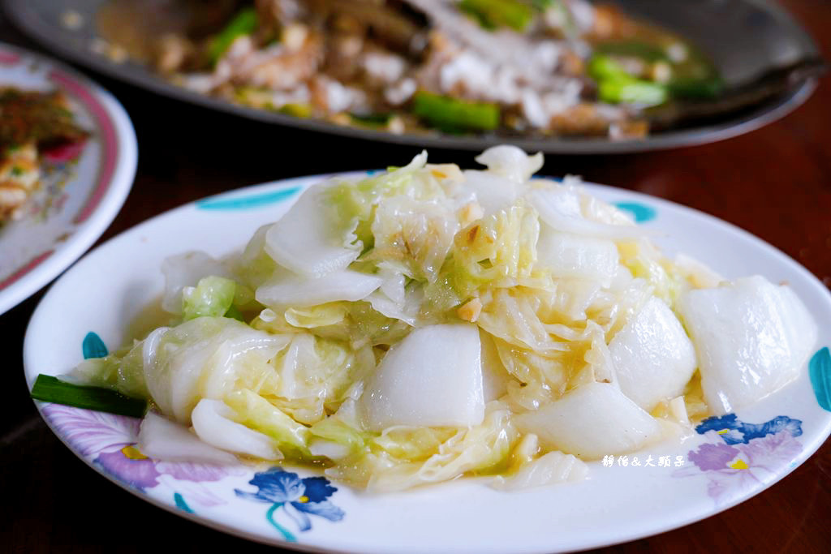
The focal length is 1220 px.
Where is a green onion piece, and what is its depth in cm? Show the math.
Pixel: (87, 397)
Edge pixels: (33, 386), (146, 410)
Apparent span = √((146 - 33)² + (410 - 386)²) = 116 px
Real span ≈ 3.3 cm
Depth = focal length · real span / apparent span = 1220 · 3.3 / 116 = 34.7 cm
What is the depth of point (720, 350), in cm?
37.6
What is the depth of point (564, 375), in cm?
36.1
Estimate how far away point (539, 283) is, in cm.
36.0
